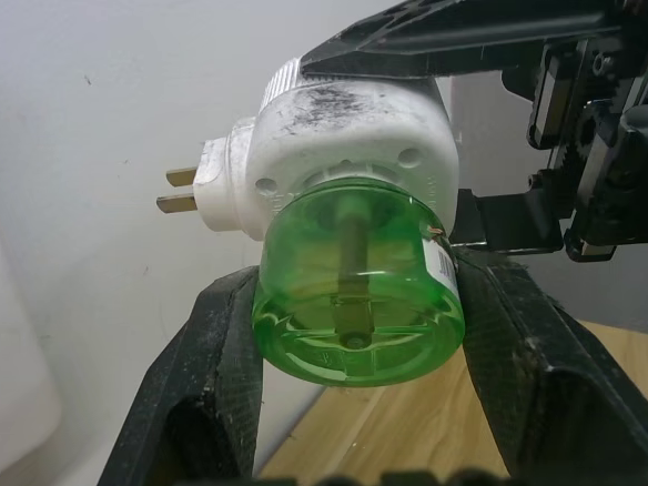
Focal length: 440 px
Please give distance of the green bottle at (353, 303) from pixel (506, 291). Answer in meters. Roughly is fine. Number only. 0.03
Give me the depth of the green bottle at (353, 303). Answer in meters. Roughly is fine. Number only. 0.08
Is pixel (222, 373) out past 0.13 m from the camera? no
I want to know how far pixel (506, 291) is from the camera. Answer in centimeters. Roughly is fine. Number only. 7
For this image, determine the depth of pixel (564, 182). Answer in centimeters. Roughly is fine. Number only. 13
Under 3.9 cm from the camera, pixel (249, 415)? no
